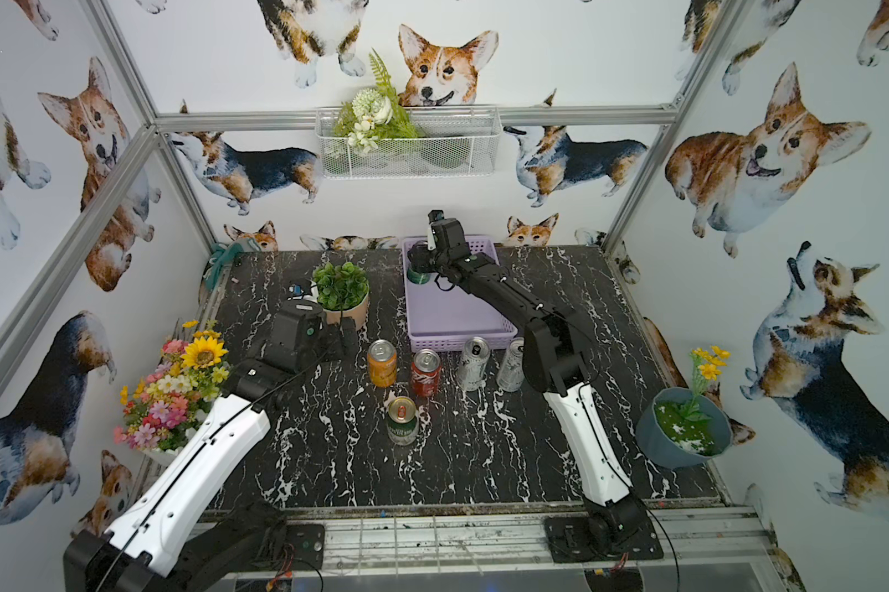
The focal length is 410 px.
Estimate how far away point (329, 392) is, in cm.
95.3
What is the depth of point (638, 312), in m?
1.16
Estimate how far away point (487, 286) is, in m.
0.78
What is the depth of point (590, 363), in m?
1.00
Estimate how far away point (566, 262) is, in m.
1.22
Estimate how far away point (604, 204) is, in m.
1.16
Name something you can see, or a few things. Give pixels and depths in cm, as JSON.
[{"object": "orange soda can", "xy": [383, 356], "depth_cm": 89.3}]
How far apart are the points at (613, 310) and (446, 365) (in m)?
0.49
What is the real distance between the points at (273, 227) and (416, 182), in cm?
44.0
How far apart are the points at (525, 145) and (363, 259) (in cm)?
53.6
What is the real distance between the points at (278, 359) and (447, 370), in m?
0.51
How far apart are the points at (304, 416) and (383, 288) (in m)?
0.41
